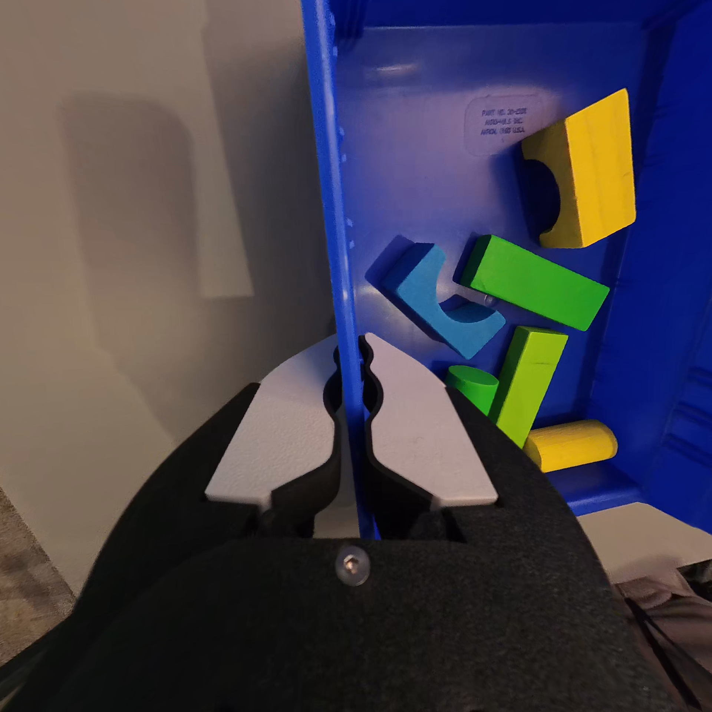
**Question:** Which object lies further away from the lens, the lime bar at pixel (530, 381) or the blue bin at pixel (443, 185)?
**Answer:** the lime bar

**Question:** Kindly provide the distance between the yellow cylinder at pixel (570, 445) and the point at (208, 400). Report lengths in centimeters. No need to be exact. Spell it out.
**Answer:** twenty-four centimetres

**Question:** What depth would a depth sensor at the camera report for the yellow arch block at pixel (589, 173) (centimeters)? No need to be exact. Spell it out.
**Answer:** fourteen centimetres

